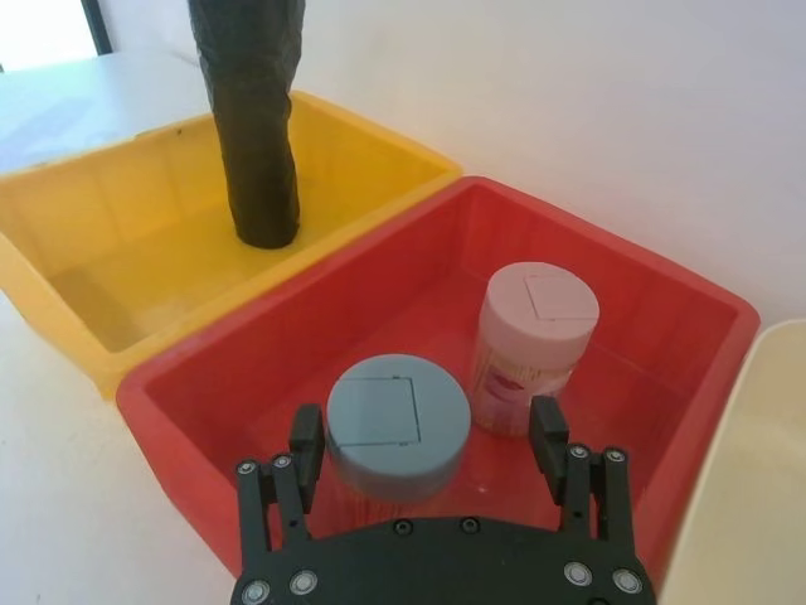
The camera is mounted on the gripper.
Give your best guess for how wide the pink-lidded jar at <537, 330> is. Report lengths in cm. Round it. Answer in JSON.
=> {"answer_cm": 5}
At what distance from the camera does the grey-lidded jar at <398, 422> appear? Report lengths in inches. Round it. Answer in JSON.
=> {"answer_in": 6}
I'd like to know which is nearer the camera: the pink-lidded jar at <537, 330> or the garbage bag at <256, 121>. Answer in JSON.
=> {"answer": "pink-lidded jar"}
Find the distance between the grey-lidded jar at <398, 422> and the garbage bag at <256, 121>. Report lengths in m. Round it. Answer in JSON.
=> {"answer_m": 0.22}
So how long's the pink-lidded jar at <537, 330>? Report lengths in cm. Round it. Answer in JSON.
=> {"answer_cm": 9}
